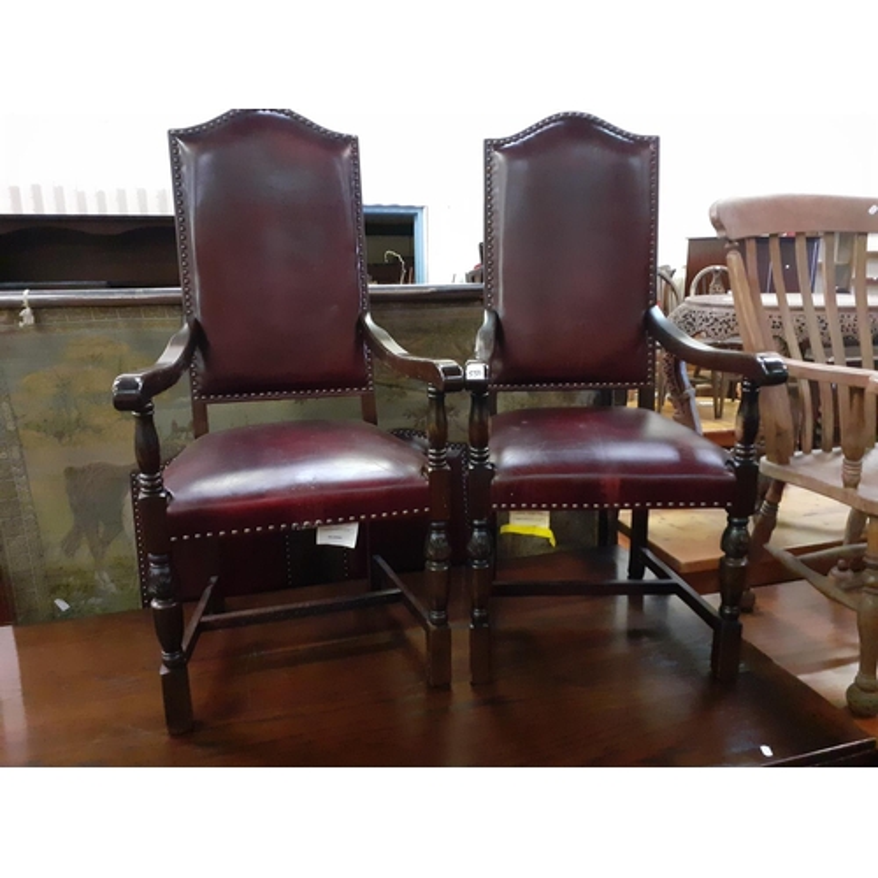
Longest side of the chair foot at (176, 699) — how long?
0.4ft, roughly.
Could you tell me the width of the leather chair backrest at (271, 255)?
1.3ft wide.
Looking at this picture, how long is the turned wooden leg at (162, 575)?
Approximately 2.0ft.
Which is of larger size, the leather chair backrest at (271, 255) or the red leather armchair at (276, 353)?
That would be the red leather armchair.
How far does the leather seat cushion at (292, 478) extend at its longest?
Best guess, 1.6ft.
